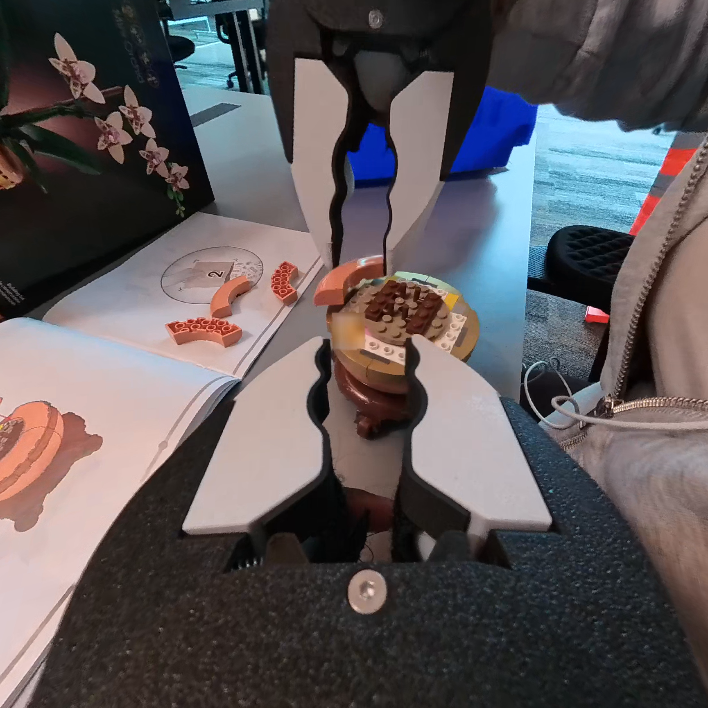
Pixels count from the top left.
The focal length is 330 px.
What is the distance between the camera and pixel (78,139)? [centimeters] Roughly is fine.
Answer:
27 cm
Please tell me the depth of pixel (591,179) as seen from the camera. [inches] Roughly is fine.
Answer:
82 in
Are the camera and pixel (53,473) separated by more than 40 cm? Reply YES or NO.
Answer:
NO
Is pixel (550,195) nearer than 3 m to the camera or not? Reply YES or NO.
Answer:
YES
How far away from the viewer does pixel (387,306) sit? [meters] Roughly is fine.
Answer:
0.18 m
